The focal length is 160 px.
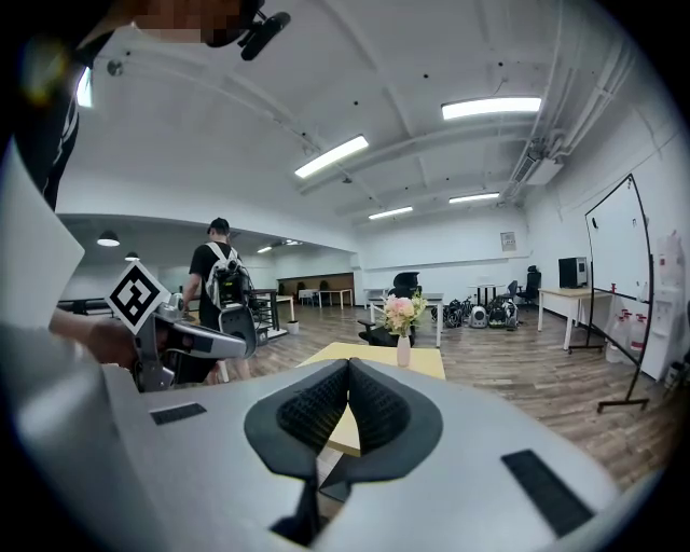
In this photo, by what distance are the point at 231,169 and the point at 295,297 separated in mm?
4919

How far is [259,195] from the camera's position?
2.845 metres

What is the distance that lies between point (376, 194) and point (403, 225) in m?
1.620

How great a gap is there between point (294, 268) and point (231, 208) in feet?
13.160

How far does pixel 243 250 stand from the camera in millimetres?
5344

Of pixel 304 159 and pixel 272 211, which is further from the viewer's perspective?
pixel 272 211

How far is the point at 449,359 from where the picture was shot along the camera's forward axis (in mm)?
1871

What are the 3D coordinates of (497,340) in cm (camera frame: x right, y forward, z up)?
(245.7, 207.5, -101.8)

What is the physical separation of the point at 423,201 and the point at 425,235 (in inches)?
44.27

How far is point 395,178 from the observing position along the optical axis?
11.859 ft

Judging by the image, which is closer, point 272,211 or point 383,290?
point 272,211

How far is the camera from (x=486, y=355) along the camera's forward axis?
1747mm

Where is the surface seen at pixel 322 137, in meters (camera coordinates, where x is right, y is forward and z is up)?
(-0.473, 2.354, 2.511)

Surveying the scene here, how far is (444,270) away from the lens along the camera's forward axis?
477.6 cm

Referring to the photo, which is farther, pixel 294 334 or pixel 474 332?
pixel 294 334

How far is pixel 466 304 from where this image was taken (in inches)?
139.93

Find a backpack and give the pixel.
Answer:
(221,290)

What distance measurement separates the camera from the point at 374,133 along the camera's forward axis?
2327 mm
